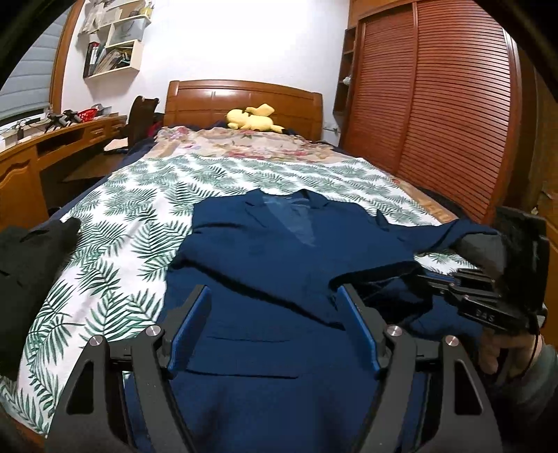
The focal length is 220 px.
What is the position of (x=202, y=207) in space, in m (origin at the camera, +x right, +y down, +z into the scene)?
(-0.159, -0.063, 0.456)

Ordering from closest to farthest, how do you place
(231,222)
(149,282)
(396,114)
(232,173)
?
1. (149,282)
2. (231,222)
3. (232,173)
4. (396,114)

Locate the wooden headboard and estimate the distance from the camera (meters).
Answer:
[244, 101], 1.582 meters

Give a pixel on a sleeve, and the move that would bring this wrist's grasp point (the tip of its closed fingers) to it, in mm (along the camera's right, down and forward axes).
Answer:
(450, 237), offset (490, -30, 327)

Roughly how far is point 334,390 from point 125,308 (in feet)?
0.842

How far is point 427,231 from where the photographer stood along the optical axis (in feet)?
1.613

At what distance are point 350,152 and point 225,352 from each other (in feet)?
5.673

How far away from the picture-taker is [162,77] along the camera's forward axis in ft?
4.342

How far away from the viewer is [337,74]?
1.630 meters

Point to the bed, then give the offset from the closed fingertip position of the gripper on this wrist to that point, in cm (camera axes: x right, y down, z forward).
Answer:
(115, 195), offset (-45.6, -15.0, 36.3)

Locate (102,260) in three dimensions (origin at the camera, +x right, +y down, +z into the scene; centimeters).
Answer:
(-26.6, 3.7, 25.6)

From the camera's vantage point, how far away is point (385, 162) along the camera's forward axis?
1197mm

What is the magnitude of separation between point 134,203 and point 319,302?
1.579 ft

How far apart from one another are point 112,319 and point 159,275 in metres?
0.106

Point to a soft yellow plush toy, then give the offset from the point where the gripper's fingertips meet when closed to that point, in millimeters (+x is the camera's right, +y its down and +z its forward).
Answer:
(253, 118), offset (-165, -946, 1383)

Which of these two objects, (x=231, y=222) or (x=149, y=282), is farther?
(x=231, y=222)

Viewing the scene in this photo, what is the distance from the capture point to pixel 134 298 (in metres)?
0.234

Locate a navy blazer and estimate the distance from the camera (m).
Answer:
(265, 251), 0.358 m

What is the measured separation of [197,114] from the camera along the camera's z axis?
1525 millimetres

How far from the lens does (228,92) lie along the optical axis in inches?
59.89

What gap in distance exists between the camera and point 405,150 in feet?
3.314

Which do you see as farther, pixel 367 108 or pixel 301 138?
pixel 301 138
